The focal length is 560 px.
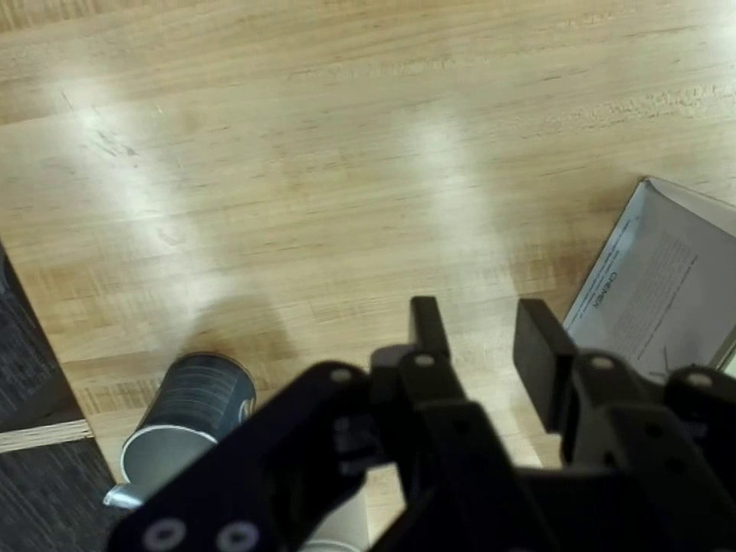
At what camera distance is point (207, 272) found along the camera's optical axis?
1.377ft

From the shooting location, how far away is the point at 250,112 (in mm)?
369

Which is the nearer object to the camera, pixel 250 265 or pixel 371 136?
pixel 371 136

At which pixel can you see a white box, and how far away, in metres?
[671,284], 0.305 metres

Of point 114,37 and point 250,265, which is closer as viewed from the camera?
point 114,37

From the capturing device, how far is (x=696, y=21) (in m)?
0.341

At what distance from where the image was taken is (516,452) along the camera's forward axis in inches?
19.01

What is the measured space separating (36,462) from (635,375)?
6.290 ft

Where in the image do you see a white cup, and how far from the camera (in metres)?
[341,529], 0.422 metres

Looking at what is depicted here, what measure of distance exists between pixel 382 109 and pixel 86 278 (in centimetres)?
25.2

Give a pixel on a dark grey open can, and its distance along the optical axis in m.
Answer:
[208,399], 0.404 m

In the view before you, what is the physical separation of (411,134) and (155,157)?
0.173 m

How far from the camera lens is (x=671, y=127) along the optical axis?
367 mm

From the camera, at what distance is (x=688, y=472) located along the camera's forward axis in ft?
0.280

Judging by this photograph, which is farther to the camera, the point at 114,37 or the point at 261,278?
the point at 261,278

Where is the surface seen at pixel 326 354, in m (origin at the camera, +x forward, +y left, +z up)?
(0.446, 0.032, -0.062)

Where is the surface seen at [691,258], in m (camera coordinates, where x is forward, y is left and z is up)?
(0.294, -0.171, 0.009)

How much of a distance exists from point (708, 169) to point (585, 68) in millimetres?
114

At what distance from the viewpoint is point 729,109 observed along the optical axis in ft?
1.188

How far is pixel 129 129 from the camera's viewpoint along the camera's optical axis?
1.232ft
